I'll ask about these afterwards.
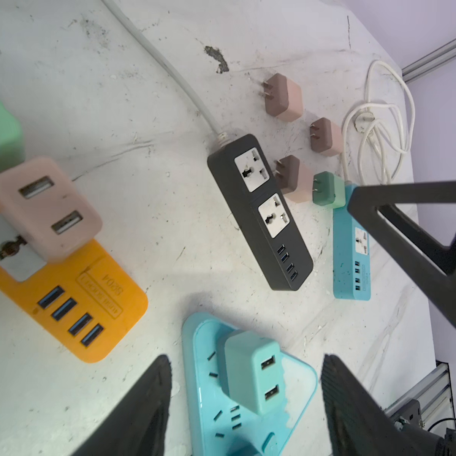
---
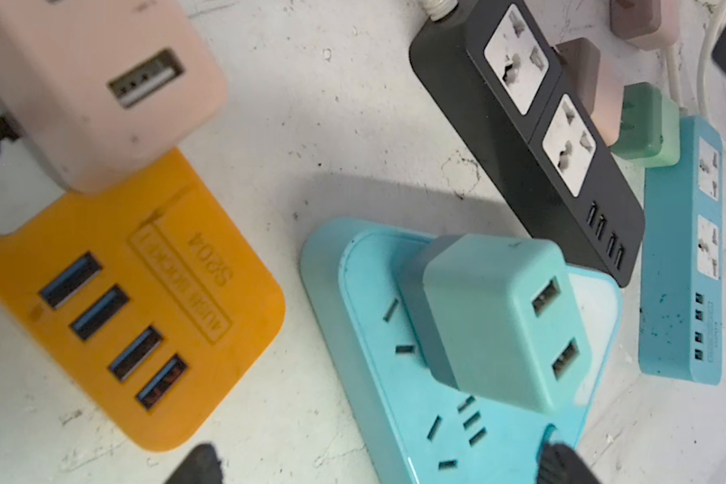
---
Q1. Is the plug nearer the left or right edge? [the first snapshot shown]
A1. Left

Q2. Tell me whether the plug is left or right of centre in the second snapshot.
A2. Right

